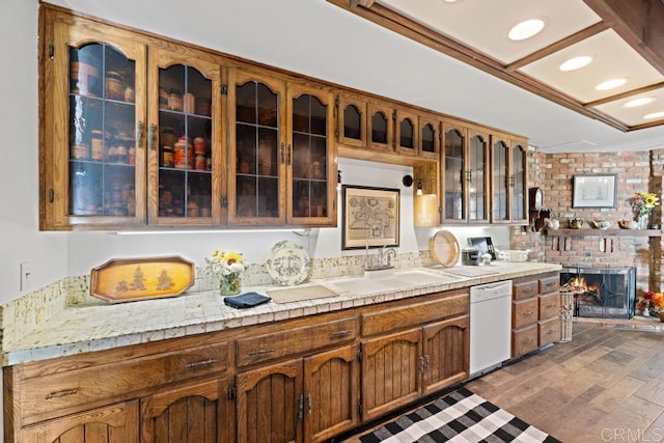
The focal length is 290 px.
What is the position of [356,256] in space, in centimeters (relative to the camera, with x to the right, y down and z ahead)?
(23, 33, 265)

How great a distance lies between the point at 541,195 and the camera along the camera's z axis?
4043 mm

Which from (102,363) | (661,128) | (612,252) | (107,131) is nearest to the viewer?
(102,363)

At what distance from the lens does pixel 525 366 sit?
9.46ft

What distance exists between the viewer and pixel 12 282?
3.97 feet

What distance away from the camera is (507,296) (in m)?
2.80

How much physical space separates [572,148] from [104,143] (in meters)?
5.40

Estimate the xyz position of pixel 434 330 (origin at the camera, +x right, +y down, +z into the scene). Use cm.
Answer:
(81, 86, 227)

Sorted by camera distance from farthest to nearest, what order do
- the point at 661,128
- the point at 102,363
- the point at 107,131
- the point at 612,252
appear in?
the point at 612,252 > the point at 661,128 > the point at 107,131 > the point at 102,363

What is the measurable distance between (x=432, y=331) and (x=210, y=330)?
64.9 inches

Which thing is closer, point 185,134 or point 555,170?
point 185,134

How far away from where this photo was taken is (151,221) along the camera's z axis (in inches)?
63.1

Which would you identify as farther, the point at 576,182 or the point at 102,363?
the point at 576,182

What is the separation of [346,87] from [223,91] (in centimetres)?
91

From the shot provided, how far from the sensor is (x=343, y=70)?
1.94 m

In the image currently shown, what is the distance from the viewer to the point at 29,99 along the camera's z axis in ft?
4.35

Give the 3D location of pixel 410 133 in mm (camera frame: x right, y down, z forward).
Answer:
(706, -795, 2582)

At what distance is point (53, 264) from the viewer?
1.54 m

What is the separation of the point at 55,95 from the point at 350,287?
2.04m

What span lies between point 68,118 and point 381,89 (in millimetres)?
1950

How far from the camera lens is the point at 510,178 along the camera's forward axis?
11.0ft

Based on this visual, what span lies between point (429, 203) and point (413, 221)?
0.25 m

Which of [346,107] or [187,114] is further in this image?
[346,107]
